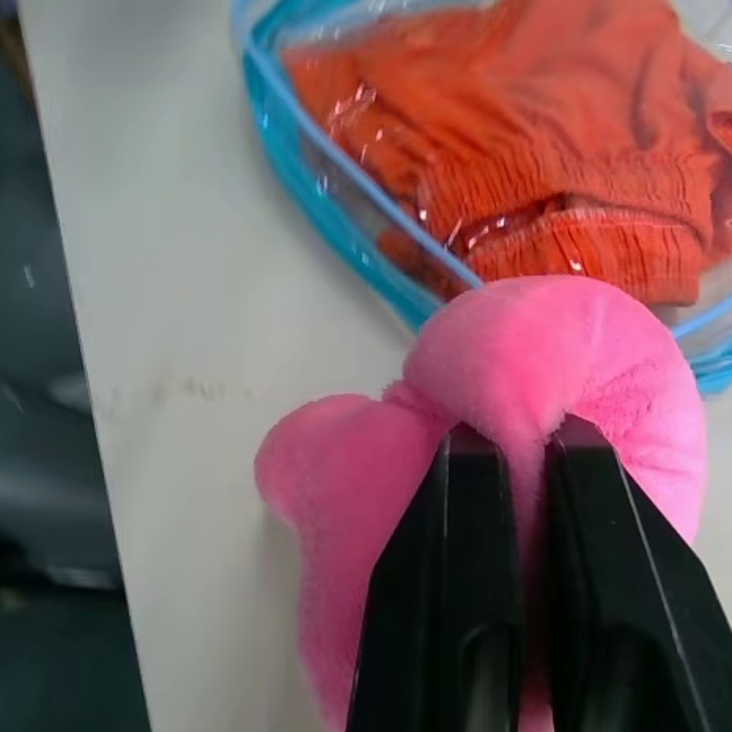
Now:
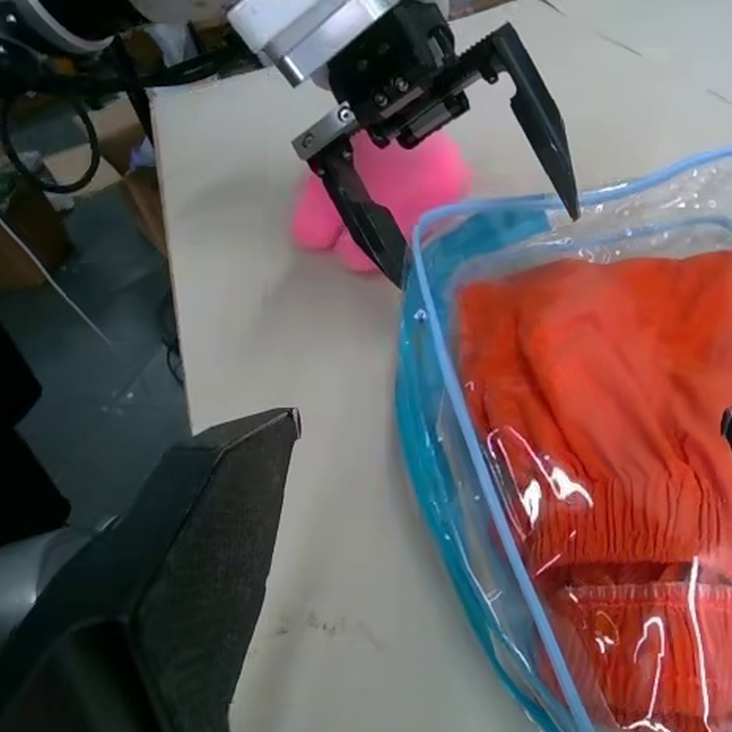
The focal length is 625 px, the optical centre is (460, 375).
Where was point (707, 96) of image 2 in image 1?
out of view
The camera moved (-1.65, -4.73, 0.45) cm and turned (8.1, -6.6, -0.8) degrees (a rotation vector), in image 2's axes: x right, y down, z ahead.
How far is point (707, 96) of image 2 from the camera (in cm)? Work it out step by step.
Same point in image 1: out of view, so can't triangulate
Depth ≈ 45.4 cm
